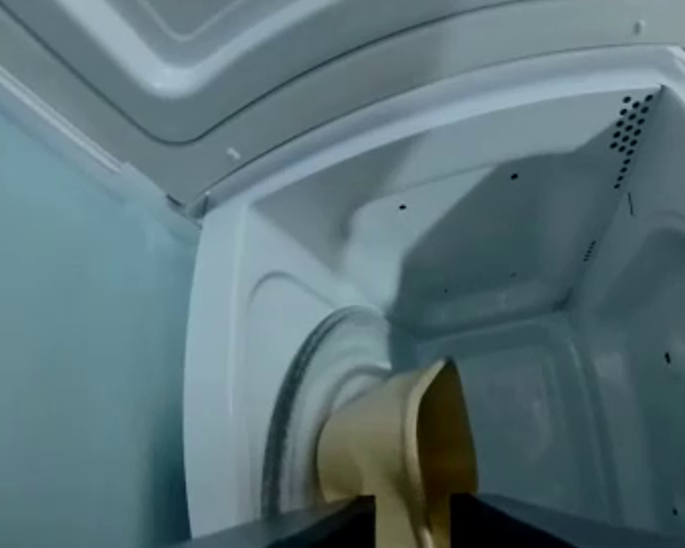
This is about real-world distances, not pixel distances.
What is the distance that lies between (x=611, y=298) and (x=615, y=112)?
0.498 ft

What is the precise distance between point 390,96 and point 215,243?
0.092 meters

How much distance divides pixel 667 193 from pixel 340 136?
0.134 meters

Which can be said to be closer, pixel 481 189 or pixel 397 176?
pixel 397 176

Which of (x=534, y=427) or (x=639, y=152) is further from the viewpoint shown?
(x=534, y=427)

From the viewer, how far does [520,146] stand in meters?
0.109

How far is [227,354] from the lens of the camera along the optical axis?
4.22 inches

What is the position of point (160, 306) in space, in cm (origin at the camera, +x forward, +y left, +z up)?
(13.8, 8.5, -1.2)

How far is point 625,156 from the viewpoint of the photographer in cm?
10.1

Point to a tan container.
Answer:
[399,441]

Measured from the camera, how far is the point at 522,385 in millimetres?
264

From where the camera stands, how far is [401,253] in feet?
0.704

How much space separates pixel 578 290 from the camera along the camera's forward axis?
0.224m

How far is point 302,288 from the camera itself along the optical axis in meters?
0.158

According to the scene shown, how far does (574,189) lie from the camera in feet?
0.431

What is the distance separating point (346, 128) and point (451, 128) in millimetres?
38

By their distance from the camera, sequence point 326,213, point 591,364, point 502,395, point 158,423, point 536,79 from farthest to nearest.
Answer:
point 502,395 → point 591,364 → point 326,213 → point 158,423 → point 536,79

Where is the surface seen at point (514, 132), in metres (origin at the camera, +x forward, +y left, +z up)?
(0.104, -0.062, 0.057)
